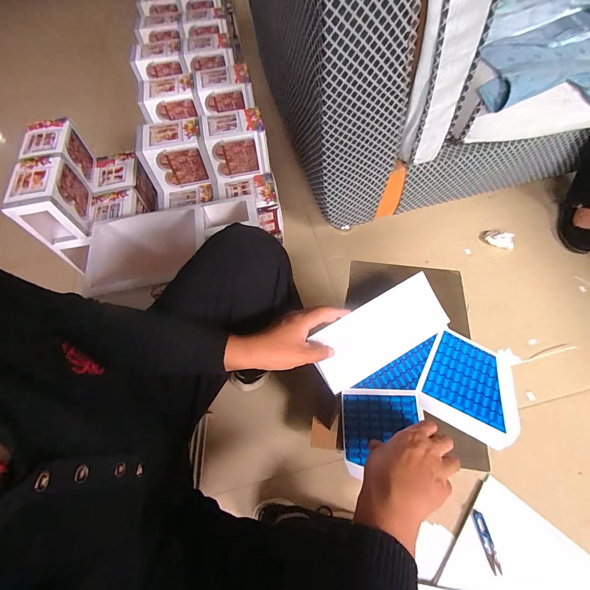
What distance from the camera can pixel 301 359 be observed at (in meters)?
0.385

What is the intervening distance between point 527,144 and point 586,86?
154 mm

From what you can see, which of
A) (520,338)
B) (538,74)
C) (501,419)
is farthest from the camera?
(520,338)

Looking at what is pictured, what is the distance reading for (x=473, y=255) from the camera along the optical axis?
97.1 cm

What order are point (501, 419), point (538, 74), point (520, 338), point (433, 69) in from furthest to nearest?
point (520, 338), point (538, 74), point (433, 69), point (501, 419)

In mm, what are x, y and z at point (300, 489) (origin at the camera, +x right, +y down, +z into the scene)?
(12, 446, 694)

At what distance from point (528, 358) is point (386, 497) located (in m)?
0.750

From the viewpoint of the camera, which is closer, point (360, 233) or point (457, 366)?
point (457, 366)

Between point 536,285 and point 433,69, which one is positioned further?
point 536,285

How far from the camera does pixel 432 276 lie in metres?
0.563

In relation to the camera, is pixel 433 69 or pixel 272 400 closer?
pixel 433 69

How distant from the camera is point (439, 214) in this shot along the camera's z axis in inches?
40.06

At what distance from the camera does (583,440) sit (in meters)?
0.709

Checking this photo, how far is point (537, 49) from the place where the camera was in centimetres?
69.0

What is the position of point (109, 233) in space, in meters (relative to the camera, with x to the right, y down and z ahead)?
(-0.450, -0.150, 0.733)

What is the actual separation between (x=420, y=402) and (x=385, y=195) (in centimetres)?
60.6

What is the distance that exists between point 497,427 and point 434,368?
11.2 cm

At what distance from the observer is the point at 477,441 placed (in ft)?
1.408

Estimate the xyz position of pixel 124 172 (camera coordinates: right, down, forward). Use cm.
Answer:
(-48.0, -34.7, 85.5)

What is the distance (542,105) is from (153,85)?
986mm

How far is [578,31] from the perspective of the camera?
0.713 meters

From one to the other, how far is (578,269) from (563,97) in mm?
503

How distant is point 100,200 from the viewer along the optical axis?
2.642 feet
